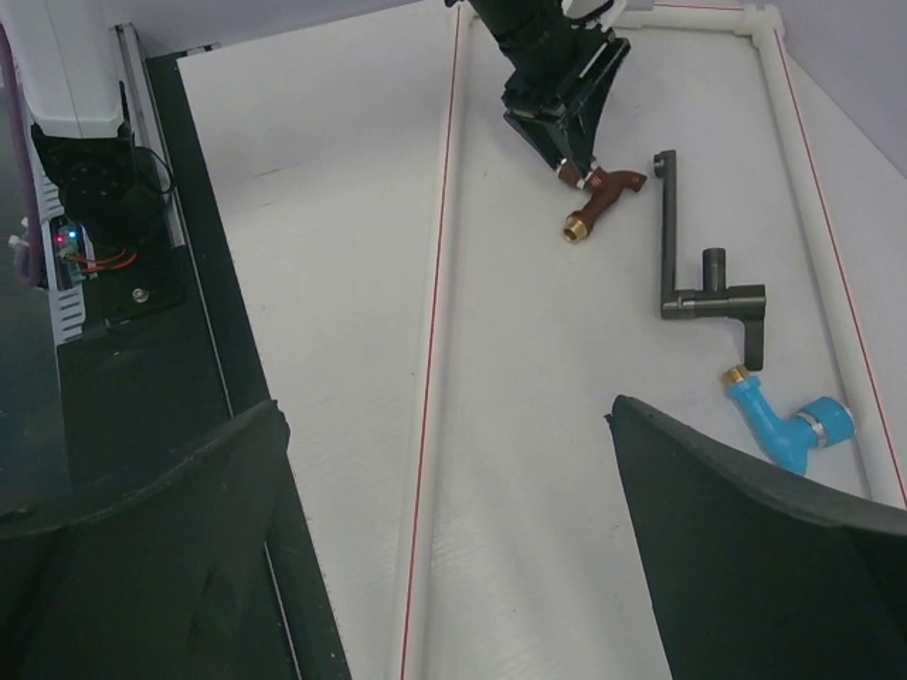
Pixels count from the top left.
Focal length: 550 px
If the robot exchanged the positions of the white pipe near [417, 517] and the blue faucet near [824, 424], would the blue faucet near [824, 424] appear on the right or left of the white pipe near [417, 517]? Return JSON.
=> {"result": "left"}
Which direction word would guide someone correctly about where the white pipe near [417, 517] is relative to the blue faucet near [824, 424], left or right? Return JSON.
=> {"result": "left"}
